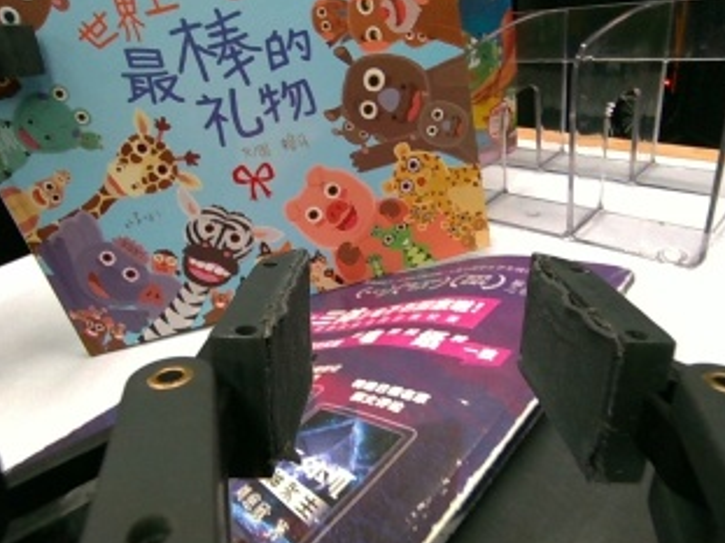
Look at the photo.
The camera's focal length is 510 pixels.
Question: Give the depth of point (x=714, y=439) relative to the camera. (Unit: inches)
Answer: 2.3 in

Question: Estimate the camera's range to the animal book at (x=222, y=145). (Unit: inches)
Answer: 10.9 in

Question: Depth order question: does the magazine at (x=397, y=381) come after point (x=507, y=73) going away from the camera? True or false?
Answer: False

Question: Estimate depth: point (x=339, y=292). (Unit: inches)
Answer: 12.0 in

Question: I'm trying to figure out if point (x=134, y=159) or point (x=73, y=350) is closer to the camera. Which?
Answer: Point (x=134, y=159)

